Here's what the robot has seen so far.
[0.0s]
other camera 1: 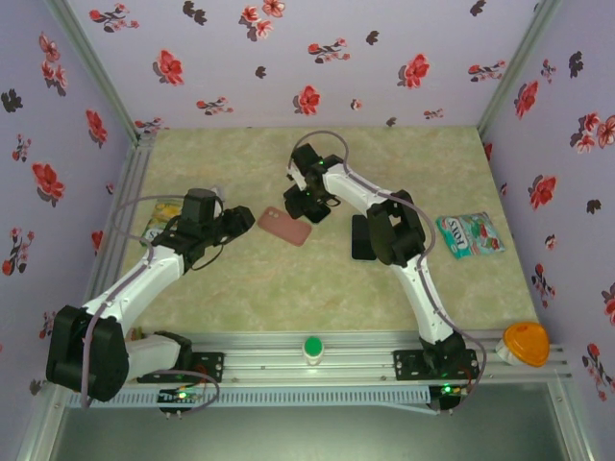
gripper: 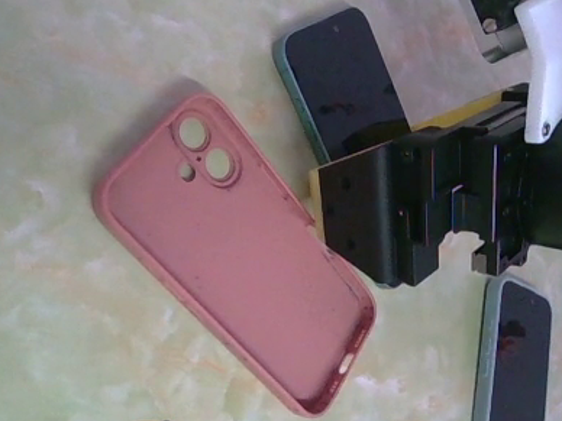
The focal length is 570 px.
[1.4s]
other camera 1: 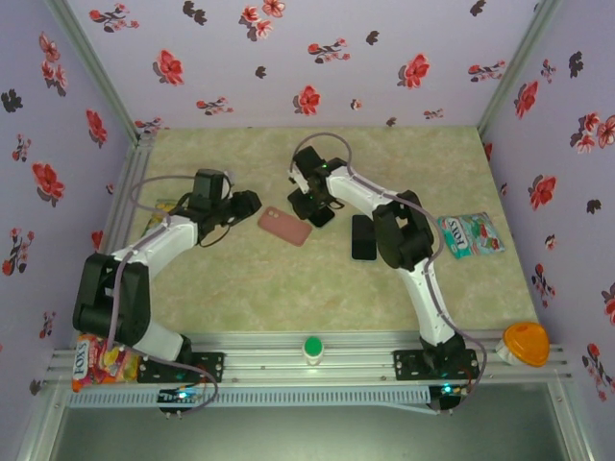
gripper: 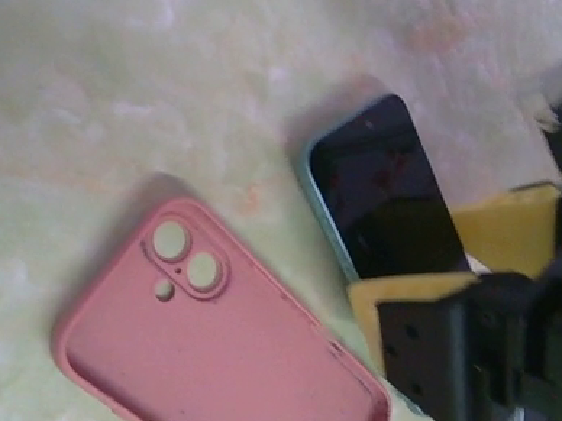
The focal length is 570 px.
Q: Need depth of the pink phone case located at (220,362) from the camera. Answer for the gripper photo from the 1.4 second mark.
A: 21.6 centimetres
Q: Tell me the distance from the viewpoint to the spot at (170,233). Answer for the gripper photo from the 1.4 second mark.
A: 21.1 centimetres
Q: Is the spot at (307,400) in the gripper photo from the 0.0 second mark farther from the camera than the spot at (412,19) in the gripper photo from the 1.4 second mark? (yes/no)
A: no
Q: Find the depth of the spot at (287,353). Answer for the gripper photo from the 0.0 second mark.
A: 26.6 centimetres
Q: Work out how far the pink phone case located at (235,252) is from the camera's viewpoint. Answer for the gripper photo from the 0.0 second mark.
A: 25.5 centimetres
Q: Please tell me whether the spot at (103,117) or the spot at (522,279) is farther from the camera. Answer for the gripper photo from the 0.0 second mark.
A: the spot at (522,279)
